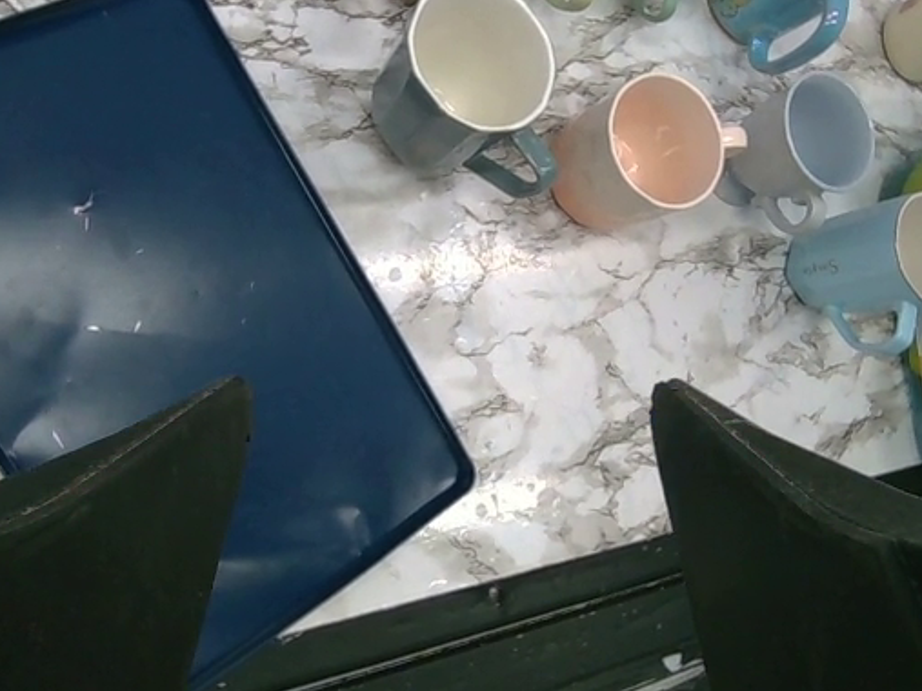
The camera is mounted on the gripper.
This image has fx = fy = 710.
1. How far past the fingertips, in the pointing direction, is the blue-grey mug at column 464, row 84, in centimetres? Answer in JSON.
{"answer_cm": 27.5}
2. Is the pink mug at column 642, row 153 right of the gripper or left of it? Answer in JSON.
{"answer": "right"}
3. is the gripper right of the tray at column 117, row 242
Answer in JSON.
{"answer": true}
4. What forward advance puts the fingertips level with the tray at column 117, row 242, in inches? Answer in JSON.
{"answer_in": 7.8}
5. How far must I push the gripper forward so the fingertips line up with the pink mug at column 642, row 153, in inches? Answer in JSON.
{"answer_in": 12.6}
